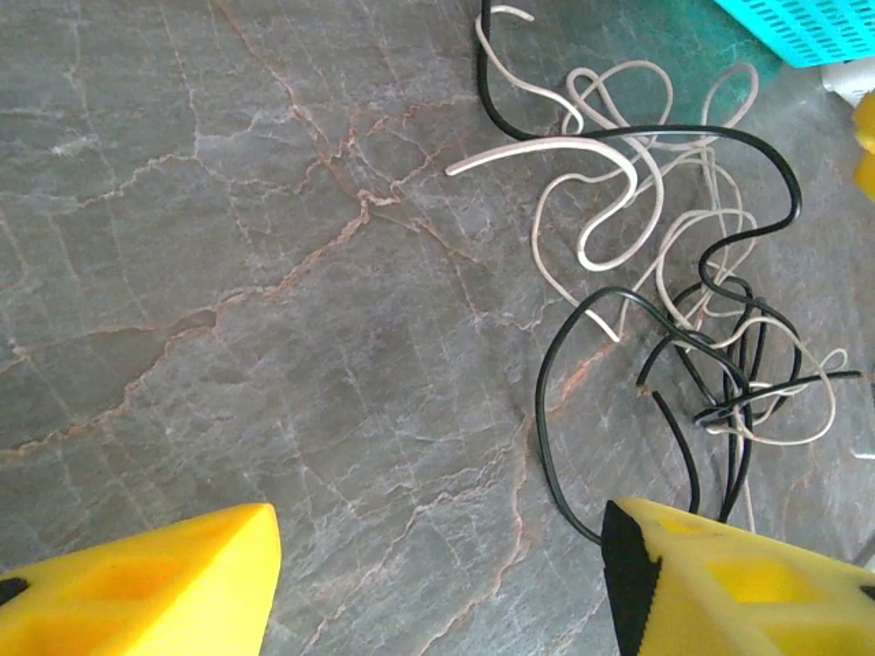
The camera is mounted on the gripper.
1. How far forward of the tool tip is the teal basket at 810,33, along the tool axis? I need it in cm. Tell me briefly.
Roughly 32.5 centimetres ahead of the tips.
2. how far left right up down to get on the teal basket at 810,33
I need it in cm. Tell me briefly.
Approximately 23.7 centimetres to the right and 9.4 centimetres up.
